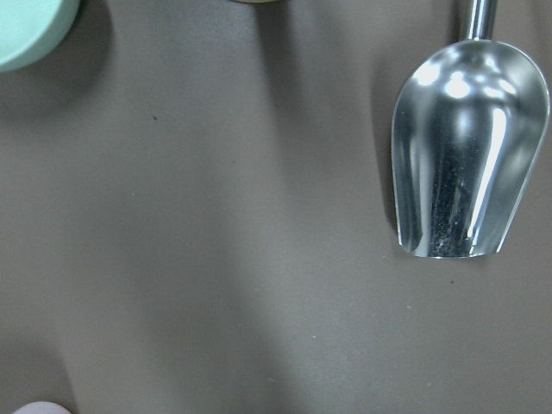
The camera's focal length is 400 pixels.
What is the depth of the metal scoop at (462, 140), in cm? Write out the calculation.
True span ≈ 15.9 cm
Endpoints: (419, 256), (499, 42)
Span in pixels = √((499 − 419)² + (256 − 42)²) = 228 px
Depth = focal length × true span ÷ span in pixels = 400 × 15.9 ÷ 228 = 27.9 cm
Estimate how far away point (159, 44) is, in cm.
28.7
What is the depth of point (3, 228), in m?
0.306
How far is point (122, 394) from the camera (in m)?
0.321
